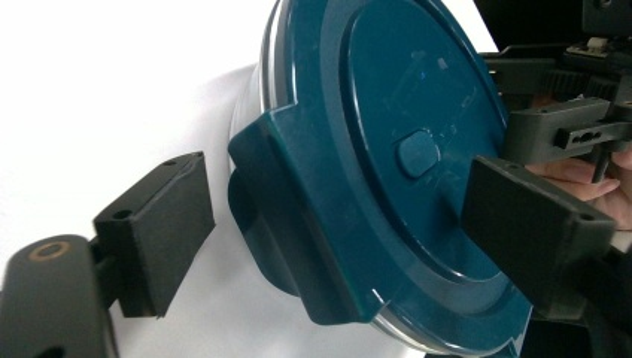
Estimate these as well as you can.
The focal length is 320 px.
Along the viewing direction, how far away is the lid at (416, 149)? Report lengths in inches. 3.8
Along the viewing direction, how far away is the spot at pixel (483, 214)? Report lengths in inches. 3.6
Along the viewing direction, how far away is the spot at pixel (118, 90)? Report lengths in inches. 4.6
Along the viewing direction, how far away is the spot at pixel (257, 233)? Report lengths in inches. 4.3
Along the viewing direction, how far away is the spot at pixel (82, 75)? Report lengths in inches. 4.3
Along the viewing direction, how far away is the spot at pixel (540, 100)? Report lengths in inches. 8.0
